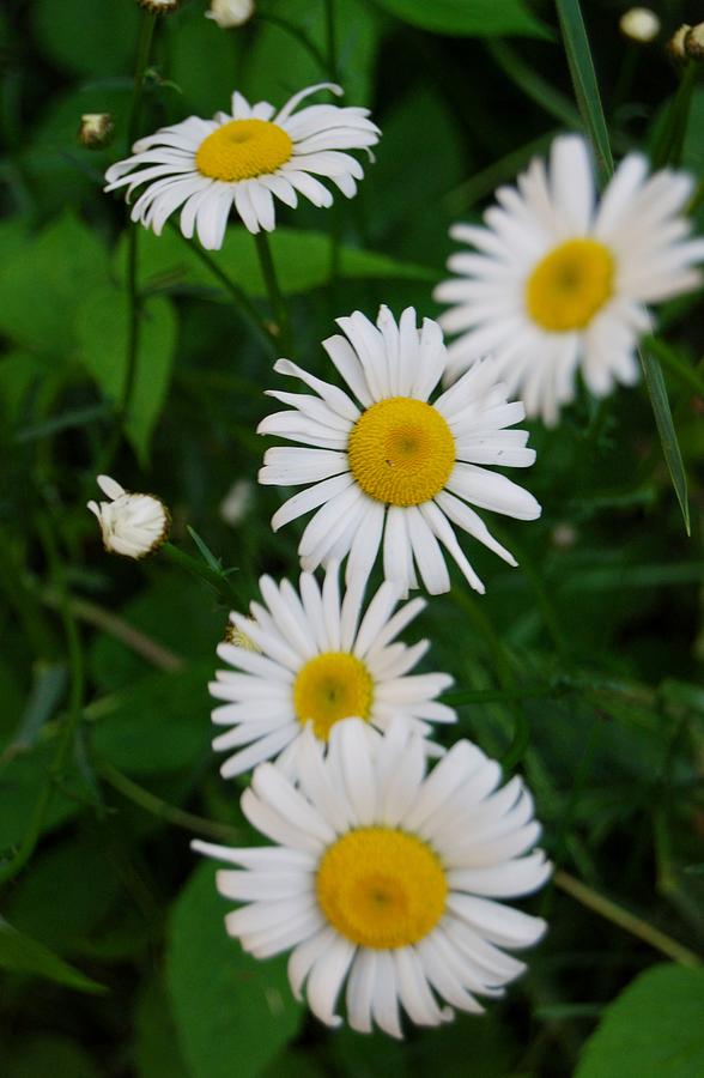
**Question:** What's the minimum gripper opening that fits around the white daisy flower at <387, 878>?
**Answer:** 5.1cm.

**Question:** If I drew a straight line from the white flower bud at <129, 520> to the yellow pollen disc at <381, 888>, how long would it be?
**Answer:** 6.4cm.

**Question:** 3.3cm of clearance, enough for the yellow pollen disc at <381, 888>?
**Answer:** Yes.

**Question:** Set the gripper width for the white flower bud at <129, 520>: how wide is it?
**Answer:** 1.3cm.

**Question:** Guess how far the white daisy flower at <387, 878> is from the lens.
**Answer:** 23.5cm.

